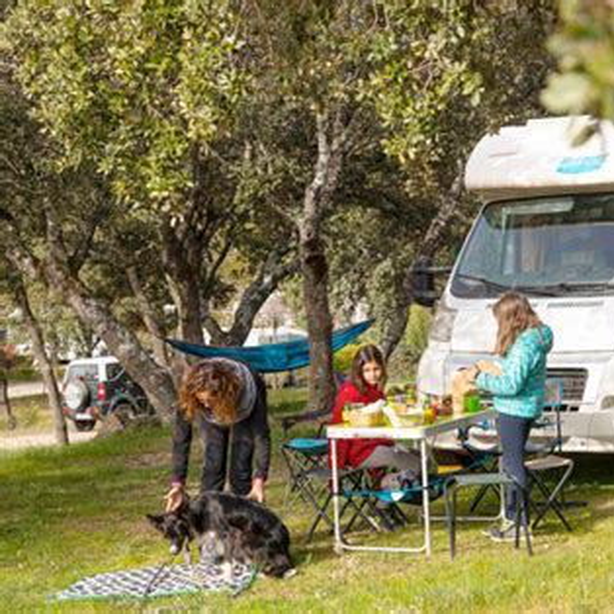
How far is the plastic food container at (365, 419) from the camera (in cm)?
1623.4
